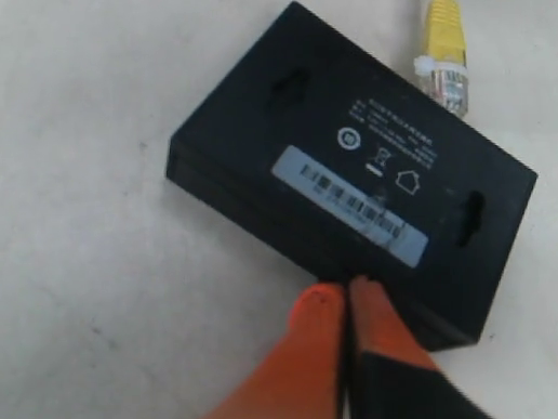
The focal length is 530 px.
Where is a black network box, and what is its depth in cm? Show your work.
Location: (314, 147)
Edges: (222, 83), (502, 270)
Span in pixels = sqrt((502 - 222)^2 + (270 - 83)^2) = 337 px
Physical span: about 7.6 cm
Depth = focal length * physical span / span in pixels = 530 * 7.6 / 337 = 12.0 cm
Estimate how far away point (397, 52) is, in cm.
17.3
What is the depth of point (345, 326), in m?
0.100
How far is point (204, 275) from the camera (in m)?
0.125
